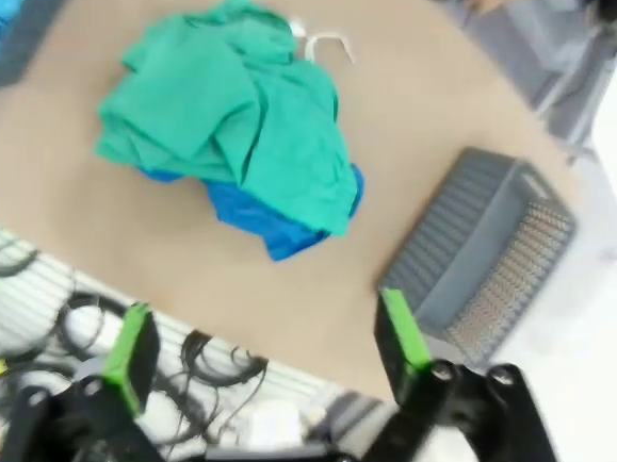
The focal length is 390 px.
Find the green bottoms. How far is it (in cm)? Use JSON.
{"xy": [234, 130], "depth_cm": 37.8}
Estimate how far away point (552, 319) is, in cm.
141.1
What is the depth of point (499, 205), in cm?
59.2
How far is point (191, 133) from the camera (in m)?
0.364
